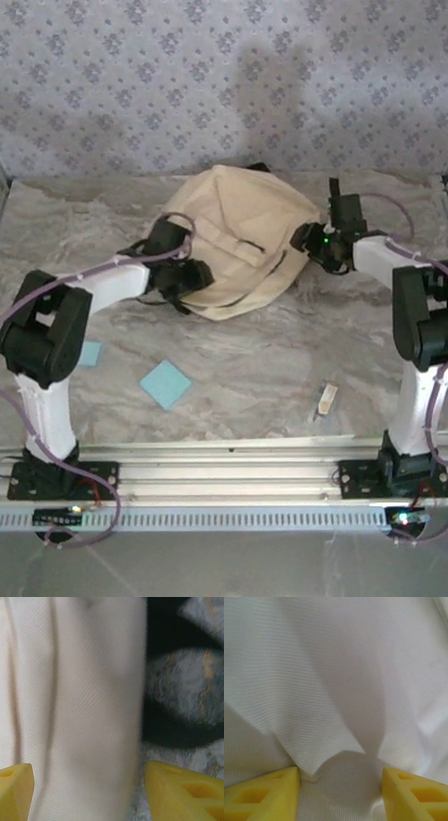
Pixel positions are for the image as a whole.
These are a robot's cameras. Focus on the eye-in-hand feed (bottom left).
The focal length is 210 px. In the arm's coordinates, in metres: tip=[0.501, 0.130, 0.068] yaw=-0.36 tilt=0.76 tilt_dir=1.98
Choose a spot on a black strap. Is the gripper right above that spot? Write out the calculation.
Black strap: pixel (171, 598)
Spot straight below the gripper: (110, 761)
Error right in the picture ≈ 0.031 m
Error up in the picture ≈ 0.092 m
Picture right, in the arm's axes = (cos(yaw), sin(yaw)) = (cos(-0.36), sin(-0.36)) = (0.936, -0.352)
Picture up, in the arm's axes = (-sin(yaw), cos(yaw)) = (0.352, 0.936)
Move = error right · picture right + error up · picture up = 0.031 · (0.936, -0.352) + 0.092 · (0.352, 0.936) = (0.061, 0.075) m
New position = tip + move = (0.501, 0.130) + (0.061, 0.075) = (0.562, 0.205) m
Length of the move = √(0.061² + 0.075²) = 0.097 m
Lined up (within 0.02 m)? 0.097 ≥ 0.02, so no
